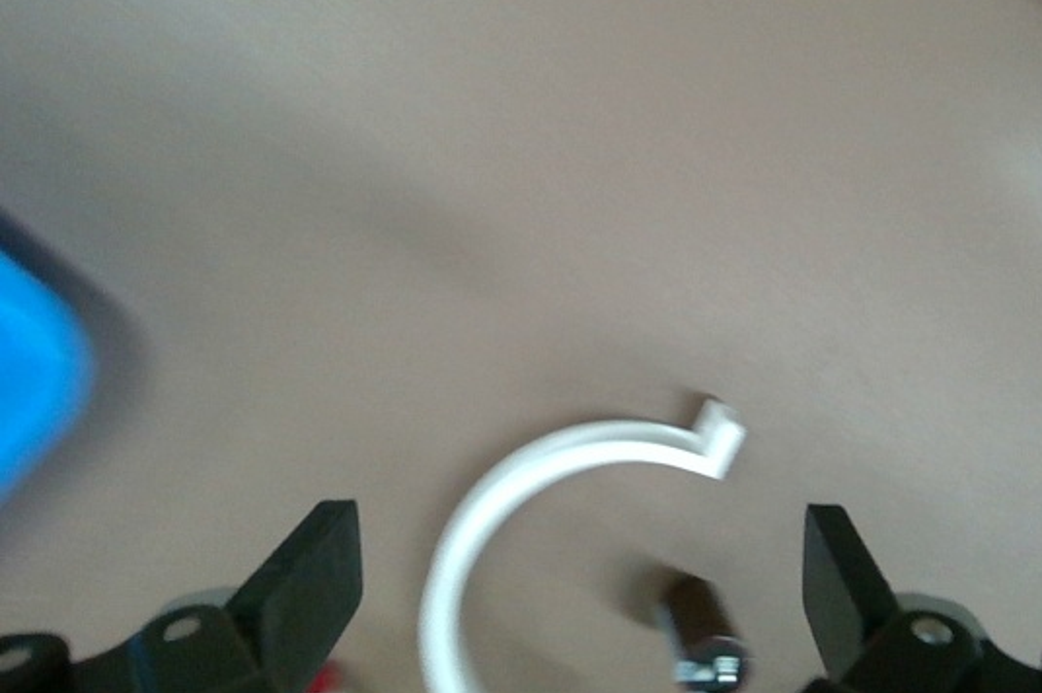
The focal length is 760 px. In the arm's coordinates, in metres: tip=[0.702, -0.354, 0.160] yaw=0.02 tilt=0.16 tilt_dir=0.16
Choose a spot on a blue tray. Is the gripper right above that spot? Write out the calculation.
Blue tray: at (45, 351)
Spot straight below the gripper: (548, 383)
Gap right in the picture ≈ -0.177 m
Gap up in the picture ≈ 0.028 m
Picture right, in the arm's axes = (cos(yaw), sin(yaw)) = (cos(0.02), sin(0.02)) = (1.000, 0.020)
Picture up, in the arm's axes = (-sin(yaw), cos(yaw)) = (-0.020, 1.000)
Move = gap right · picture right + gap up · picture up = -0.177 · (1.000, 0.020) + 0.028 · (-0.020, 1.000) = (-0.178, 0.024) m
Target = tip + move = (0.702, -0.354) + (-0.178, 0.024) = (0.524, -0.330) m
Length of the move = √((-0.178)² + 0.024²) = 0.180 m
Lined up (within 0.02 m)? 0.180 ≥ 0.02, so no
